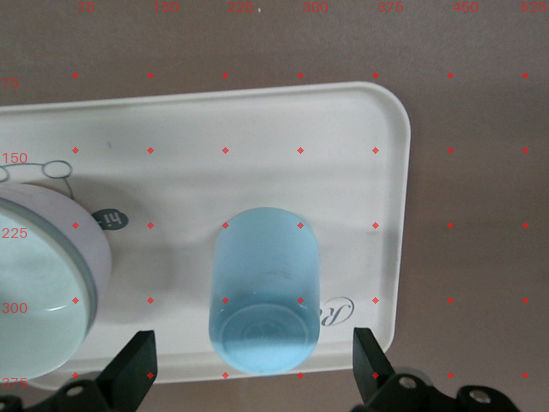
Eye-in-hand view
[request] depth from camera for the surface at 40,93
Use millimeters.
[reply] 196 mm
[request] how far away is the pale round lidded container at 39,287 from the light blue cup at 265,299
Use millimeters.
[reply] 174 mm
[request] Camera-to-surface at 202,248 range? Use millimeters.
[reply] 237 mm
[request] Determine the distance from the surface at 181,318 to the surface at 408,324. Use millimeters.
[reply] 183 mm
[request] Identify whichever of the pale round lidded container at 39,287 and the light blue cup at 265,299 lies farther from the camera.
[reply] the pale round lidded container
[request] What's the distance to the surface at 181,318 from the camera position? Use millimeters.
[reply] 259 mm
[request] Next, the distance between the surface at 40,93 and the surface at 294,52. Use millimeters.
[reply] 153 mm
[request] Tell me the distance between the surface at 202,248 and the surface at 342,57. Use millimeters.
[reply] 154 mm
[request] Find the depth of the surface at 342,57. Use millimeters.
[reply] 195 mm
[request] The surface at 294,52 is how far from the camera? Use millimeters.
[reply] 193 mm
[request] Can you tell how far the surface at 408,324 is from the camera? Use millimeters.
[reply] 271 mm
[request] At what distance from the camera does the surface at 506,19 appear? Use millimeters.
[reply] 190 mm
